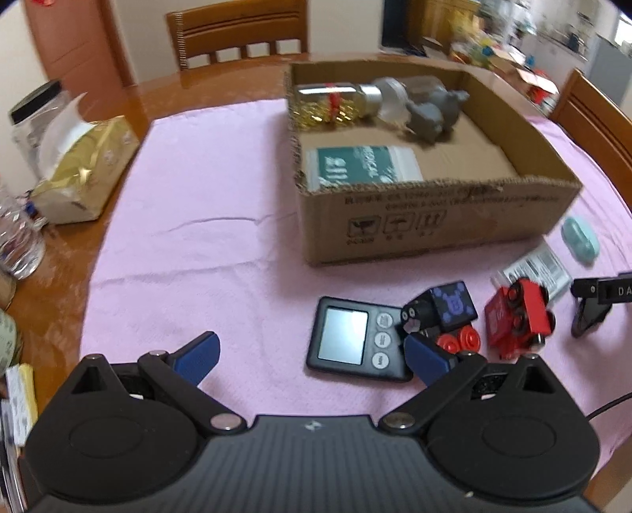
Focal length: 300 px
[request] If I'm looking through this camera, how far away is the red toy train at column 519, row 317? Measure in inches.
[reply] Its depth is about 5.8 inches.
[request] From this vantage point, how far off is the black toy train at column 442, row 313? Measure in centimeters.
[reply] About 16.2 centimeters from the camera.
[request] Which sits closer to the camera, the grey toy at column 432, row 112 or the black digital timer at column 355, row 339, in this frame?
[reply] The nearer one is the black digital timer.
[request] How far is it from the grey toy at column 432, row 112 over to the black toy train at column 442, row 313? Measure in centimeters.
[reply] Looks like 21.5 centimeters.
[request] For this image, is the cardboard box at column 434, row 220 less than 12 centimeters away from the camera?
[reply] no
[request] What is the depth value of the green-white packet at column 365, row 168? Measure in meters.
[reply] The depth is 0.197 meters.
